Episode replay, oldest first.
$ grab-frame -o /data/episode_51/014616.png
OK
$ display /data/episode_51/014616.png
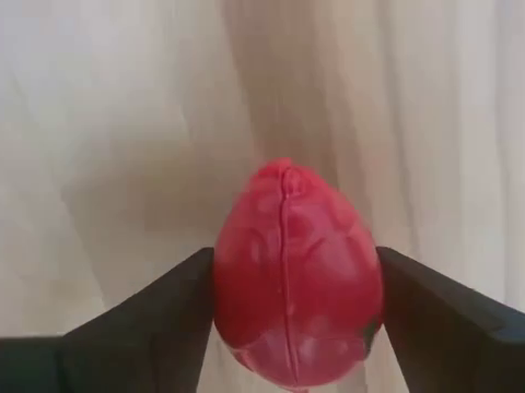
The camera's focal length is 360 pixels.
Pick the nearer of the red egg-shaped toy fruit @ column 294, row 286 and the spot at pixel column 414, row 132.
The red egg-shaped toy fruit @ column 294, row 286
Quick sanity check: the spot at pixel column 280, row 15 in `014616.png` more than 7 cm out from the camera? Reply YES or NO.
YES
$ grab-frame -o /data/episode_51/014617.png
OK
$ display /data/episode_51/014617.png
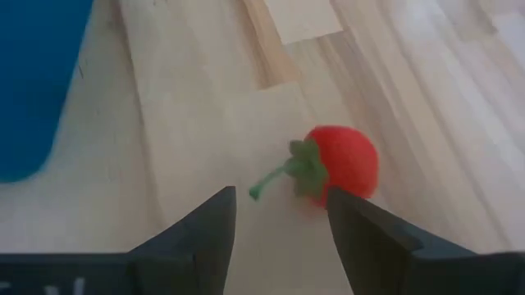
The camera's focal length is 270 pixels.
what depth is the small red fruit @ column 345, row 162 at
11.5 cm
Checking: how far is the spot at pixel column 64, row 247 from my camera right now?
13.4 cm
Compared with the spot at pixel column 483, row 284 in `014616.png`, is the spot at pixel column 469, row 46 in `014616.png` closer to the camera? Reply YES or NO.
YES
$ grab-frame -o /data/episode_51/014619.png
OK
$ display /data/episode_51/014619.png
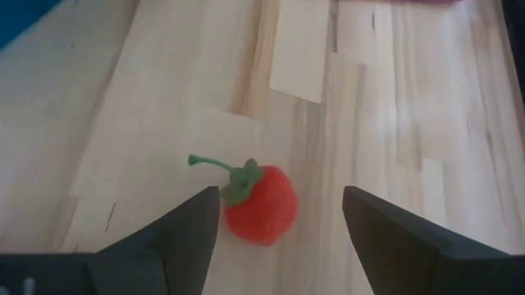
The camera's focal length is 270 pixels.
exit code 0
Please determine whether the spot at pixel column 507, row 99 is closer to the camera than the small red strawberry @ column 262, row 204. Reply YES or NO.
NO
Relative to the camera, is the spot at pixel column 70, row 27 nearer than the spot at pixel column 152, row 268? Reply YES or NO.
NO
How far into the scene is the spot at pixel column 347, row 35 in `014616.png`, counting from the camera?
11.7 cm
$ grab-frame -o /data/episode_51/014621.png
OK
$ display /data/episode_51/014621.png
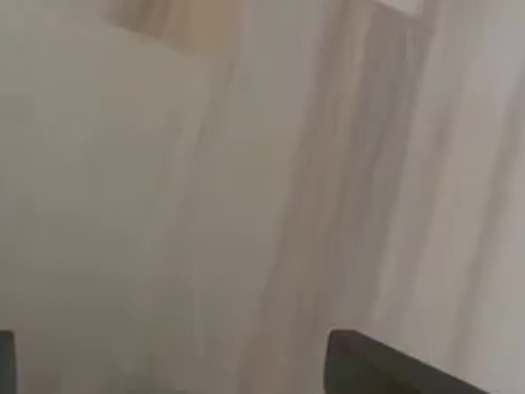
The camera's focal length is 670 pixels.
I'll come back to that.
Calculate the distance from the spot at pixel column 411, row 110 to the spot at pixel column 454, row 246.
3.1 cm
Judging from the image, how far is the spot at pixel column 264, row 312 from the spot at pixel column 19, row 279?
4.9 cm
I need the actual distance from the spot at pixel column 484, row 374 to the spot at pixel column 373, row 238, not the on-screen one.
4.2 cm
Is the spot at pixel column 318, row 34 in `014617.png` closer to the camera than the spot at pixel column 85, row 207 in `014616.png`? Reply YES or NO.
NO
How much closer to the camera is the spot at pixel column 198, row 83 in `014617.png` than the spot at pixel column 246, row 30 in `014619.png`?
2.9 cm
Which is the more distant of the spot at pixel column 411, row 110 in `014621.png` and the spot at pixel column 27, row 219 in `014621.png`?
The spot at pixel column 411, row 110 in `014621.png`
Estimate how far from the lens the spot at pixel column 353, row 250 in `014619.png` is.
17.2 cm
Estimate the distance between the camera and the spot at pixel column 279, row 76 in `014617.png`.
16.1 cm
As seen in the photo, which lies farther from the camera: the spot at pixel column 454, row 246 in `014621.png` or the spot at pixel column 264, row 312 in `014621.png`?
The spot at pixel column 454, row 246 in `014621.png`
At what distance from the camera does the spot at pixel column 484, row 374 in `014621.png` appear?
15.8 cm
